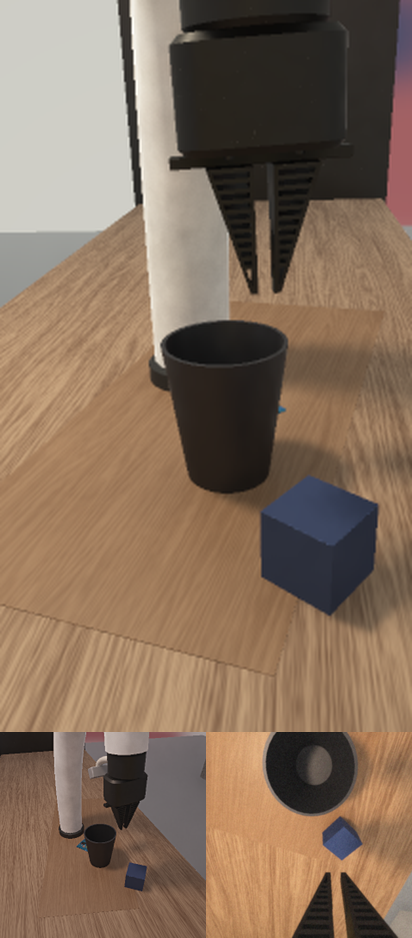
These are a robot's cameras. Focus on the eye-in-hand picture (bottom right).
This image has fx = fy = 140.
Find the distance between the block at 341,838 and the camera.
9.2 inches.

Tell me the distance from the camera to the cup at 310,770.
9.0 inches.

What's the length of the vector from the block at 341,838 to pixel 206,933?
20.7 inches.

Let me know the depth of pixel 359,764.
8.8 inches.

How far into the scene is pixel 277,884, counting from the camera?
14.1 inches.

Pixel 206,933 farther than pixel 300,809 by?
12.3 inches.

